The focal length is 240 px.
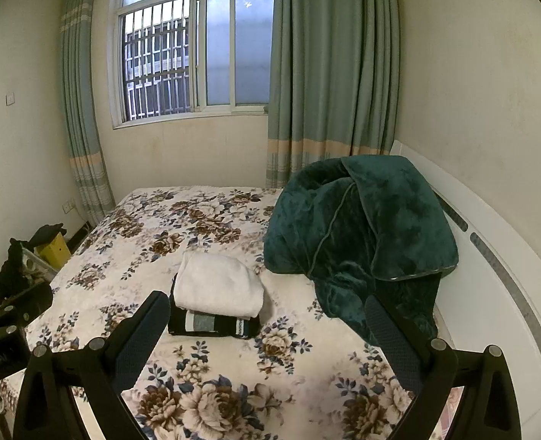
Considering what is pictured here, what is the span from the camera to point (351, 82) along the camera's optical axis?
51.67 inches

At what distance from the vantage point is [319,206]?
1.062 m

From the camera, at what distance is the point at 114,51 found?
4.232 feet

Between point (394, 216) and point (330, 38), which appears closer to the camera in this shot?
point (394, 216)

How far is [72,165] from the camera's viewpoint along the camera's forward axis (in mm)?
1590

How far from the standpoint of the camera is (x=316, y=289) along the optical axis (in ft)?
3.124

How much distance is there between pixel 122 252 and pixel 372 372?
1.324 m

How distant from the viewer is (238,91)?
5.402 feet

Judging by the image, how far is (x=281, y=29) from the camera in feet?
3.895

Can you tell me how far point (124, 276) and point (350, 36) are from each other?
1.950 metres

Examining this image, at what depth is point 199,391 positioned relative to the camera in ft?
1.960

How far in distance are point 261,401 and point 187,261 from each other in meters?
0.587

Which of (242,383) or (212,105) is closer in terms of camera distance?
(242,383)

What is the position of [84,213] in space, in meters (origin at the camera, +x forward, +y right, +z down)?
(1.842, -1.898, -0.080)

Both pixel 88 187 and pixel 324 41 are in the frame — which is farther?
pixel 88 187

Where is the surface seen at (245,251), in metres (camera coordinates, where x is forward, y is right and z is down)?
(1.175, -0.128, 0.161)

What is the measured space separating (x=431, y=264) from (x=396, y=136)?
0.922m
